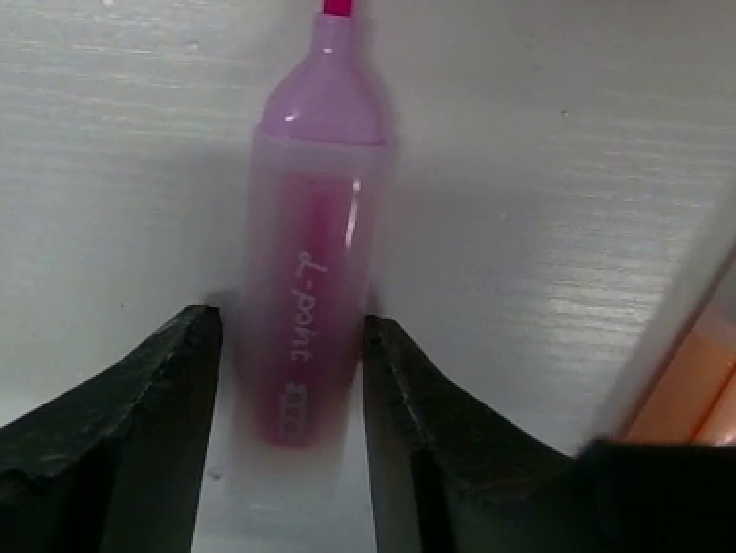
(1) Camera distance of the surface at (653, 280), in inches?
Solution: Around 6.0 in
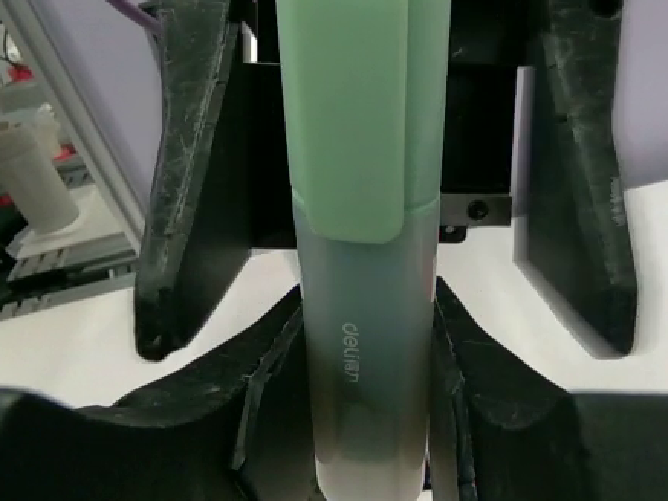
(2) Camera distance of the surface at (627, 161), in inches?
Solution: Around 31.3 in
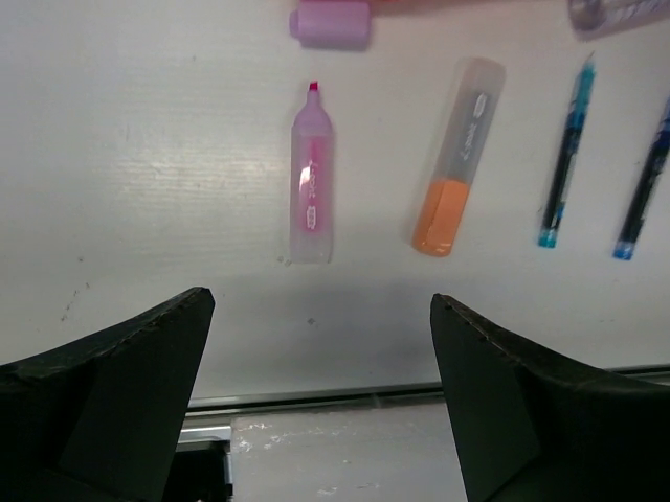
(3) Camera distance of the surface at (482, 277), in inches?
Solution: Around 10.3 in
